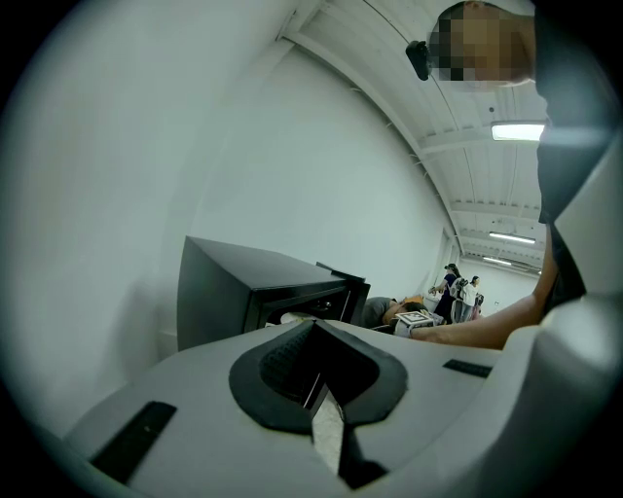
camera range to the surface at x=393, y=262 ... 1627 millimetres
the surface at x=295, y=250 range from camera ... 959 millimetres
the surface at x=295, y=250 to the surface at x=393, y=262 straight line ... 1281 millimetres
